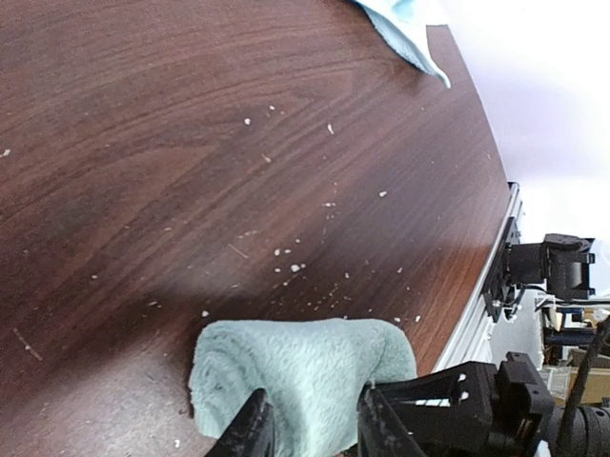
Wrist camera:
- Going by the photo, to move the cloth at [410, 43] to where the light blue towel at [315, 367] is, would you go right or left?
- left
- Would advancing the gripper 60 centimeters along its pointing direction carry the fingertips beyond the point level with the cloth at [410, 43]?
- yes
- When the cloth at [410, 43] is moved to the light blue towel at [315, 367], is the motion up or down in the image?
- down
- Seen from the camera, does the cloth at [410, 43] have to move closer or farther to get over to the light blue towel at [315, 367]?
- closer
